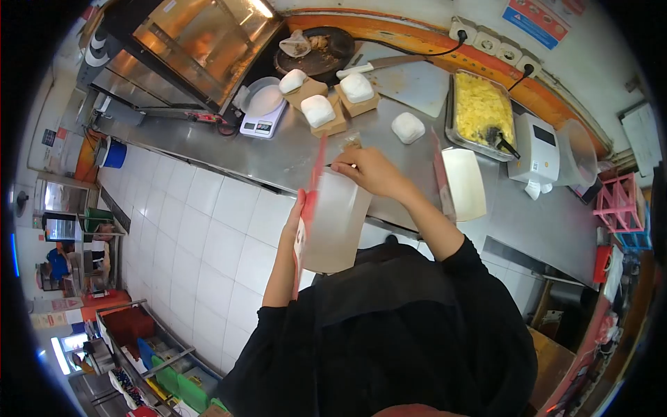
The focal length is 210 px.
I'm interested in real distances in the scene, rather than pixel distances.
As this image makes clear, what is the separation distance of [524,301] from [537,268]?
11.90 inches

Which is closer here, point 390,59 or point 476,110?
point 476,110

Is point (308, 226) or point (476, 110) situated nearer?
point (308, 226)

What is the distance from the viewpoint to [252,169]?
2.131 ft

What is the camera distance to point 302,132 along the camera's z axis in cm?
65.0

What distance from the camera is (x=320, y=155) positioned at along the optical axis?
62.5cm

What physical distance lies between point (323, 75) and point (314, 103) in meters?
0.189

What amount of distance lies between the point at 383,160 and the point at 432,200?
1.240 ft

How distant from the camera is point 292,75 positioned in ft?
1.758

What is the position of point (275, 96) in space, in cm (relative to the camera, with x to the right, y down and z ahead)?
(-21.7, -38.8, 60.4)

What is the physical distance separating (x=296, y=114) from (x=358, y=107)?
22.5cm

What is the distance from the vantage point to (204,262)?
1.617 meters

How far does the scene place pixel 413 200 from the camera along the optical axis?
12.65 inches

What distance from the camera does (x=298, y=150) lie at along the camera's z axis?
0.641 metres

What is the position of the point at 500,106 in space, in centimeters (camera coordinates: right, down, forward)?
(50.2, -34.3, 46.9)

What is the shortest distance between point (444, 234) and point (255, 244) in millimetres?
1469

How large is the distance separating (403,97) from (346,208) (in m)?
0.431

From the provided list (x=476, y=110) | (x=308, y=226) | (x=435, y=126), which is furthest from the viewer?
(x=435, y=126)

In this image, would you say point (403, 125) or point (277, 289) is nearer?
point (277, 289)

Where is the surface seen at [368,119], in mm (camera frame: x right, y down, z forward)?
(85, -303, 633)

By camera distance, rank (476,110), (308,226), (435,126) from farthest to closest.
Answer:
(435,126)
(476,110)
(308,226)

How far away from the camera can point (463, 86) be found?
515 mm

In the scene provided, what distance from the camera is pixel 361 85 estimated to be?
1.614 feet
